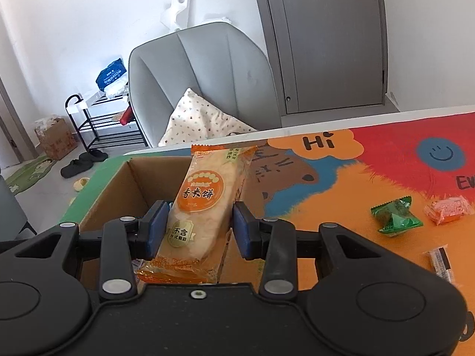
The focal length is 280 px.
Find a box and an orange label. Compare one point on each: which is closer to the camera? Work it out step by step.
Box: pixel (57, 141), depth ≈ 231.7 cm
Orange label: pixel (201, 189), depth ≈ 14.3 cm
Compare the depths: 14.3 < 231.7
Closer: orange label
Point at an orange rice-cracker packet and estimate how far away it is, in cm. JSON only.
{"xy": [189, 256], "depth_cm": 11.4}
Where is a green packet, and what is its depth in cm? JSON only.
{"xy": [394, 216], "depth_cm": 23.1}
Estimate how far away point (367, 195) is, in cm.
30.7
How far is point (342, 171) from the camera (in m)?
0.36
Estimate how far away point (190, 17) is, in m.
1.72
